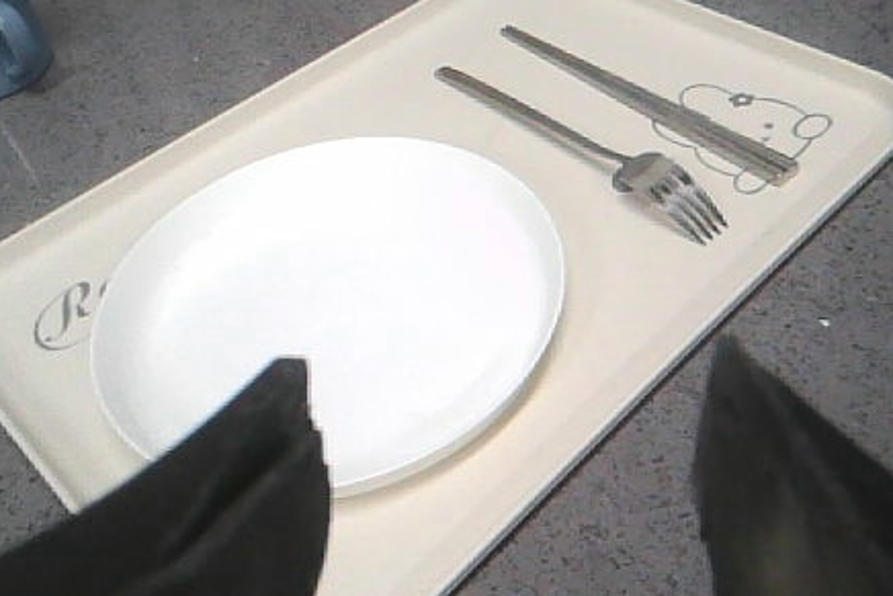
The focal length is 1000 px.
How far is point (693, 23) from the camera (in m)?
0.537
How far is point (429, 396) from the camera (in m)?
0.371
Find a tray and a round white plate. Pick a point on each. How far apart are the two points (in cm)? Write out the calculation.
Tray: pixel (648, 295), depth ≈ 39.8 cm
Round white plate: pixel (392, 261), depth ≈ 42.5 cm
Difference in the image plane ≈ 10.6 cm
Depth difference = 42.5 - 39.8 = 2.7 cm
Total distance = sqrt(difference in the image plane^2 + depth difference^2) = sqrt(10.6^2 + 2.7^2) = 10.9 cm
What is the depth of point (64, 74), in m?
0.576
